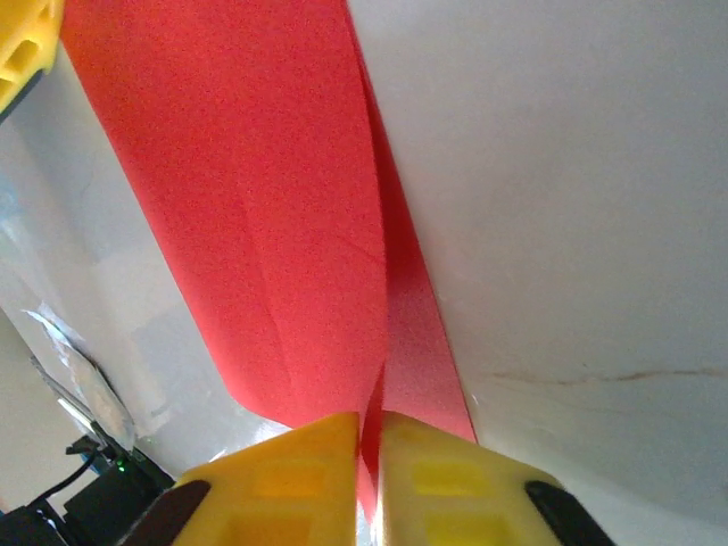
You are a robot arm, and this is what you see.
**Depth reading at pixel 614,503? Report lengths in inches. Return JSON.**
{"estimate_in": 3.2}

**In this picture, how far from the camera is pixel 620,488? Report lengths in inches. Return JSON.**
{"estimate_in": 3.1}

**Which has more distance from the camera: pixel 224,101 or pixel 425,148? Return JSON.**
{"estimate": "pixel 224,101"}

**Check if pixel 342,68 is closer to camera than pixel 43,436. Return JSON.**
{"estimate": true}

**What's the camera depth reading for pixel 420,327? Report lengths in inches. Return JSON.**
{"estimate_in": 3.5}

